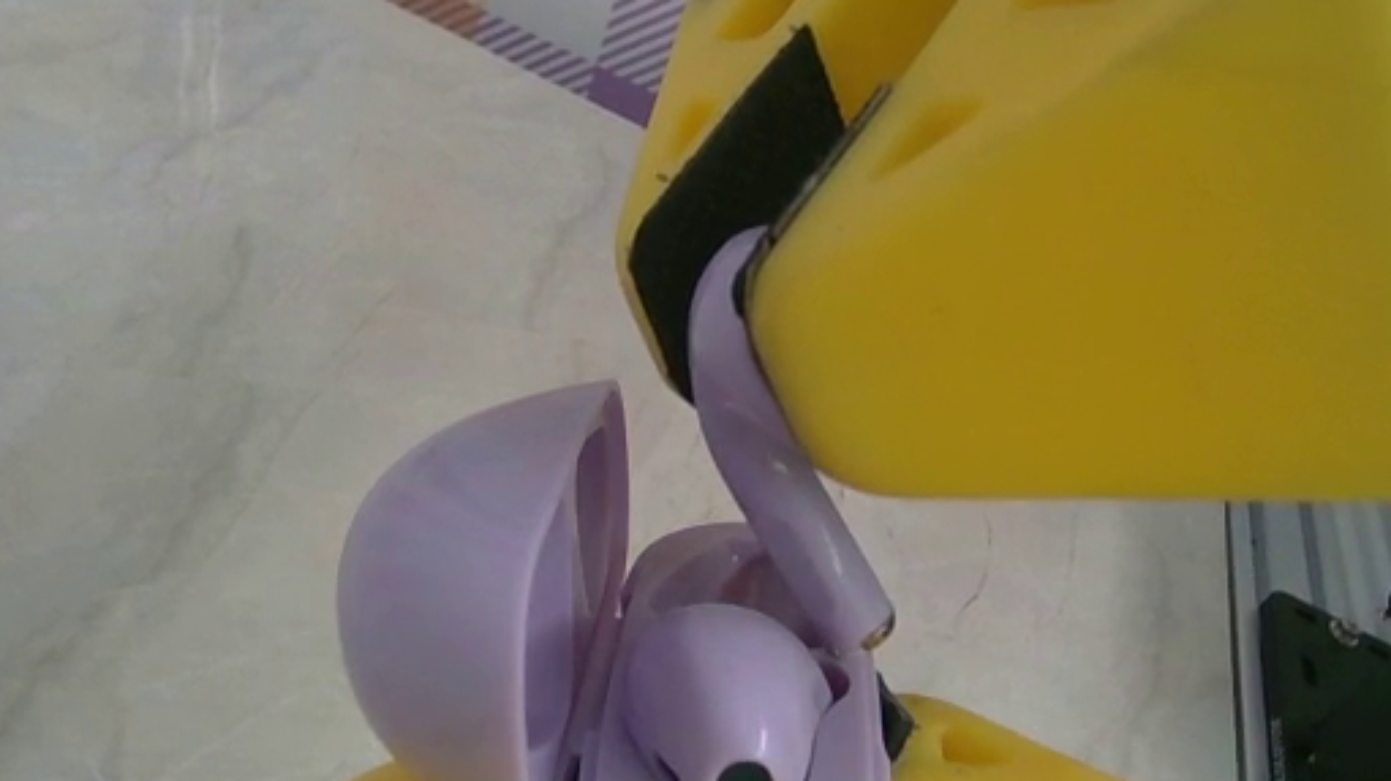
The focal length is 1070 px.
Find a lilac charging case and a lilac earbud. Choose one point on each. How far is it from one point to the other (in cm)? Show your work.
Lilac charging case: at (494, 616), depth ≈ 6.1 cm
Lilac earbud: at (730, 698), depth ≈ 6.6 cm
Difference in the image plane ≈ 1.5 cm
Depth difference = 6.6 - 6.1 = 0.5 cm
Total distance = √(difference in the image plane² + depth difference²) = √(1.5² + 0.5²) = 1.6 cm
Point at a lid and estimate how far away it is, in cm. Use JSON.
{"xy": [483, 561], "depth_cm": 6.4}
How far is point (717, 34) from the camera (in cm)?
8.9
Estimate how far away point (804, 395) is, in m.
0.06
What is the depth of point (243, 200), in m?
0.47
